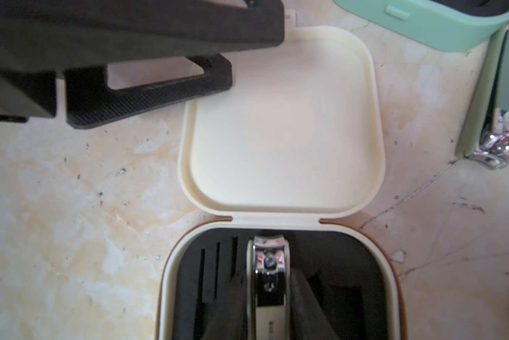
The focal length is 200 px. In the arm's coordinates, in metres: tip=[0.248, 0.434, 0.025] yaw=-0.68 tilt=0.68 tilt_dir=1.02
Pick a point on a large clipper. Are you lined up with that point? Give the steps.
Large clipper: pixel (268, 287)
Where the gripper would land if it went straight down: (265, 290)
Error right in the picture: about 0.002 m
Error up in the picture: about 0.002 m
Picture right, in the arm's axes = (cos(yaw), sin(yaw)) = (cos(-0.68), sin(-0.68)) = (0.778, -0.629)
Picture up, in the arm's axes = (-sin(yaw), cos(yaw)) = (0.629, 0.778)
Move = error right * picture right + error up * picture up = 0.002 * (0.778, -0.629) + 0.002 * (0.629, 0.778) = (0.003, 0.000) m
New position = tip + move = (0.248, 0.434) + (0.003, 0.000) = (0.251, 0.434) m
Distance to move = sqrt(0.003^2 + 0.000^2) = 0.003 m
Lined up (within 0.02 m)? 0.003 < 0.02, so yes
